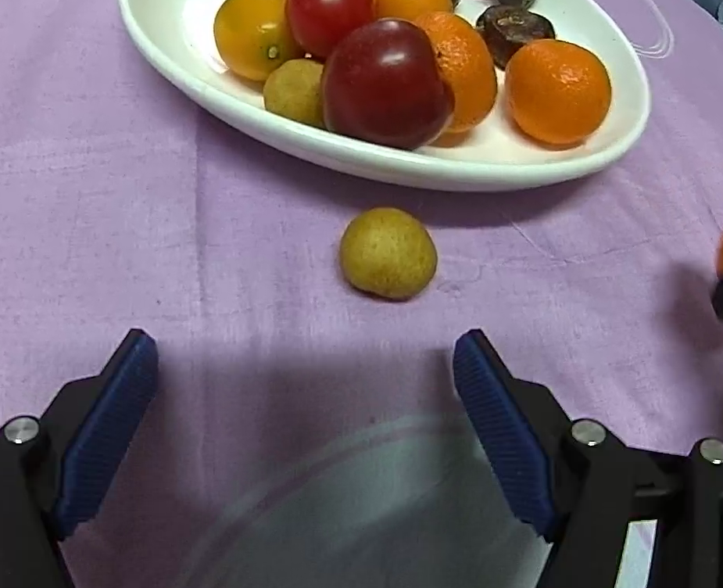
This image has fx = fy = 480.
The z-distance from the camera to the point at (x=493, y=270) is 157 mm.
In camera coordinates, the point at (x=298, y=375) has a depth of 127 mm.
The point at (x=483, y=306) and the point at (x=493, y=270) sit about 15 mm from each other.
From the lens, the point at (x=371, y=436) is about 124 mm away.
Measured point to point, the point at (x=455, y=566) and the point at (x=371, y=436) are 44 mm apart.
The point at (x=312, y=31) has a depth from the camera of 129 mm.
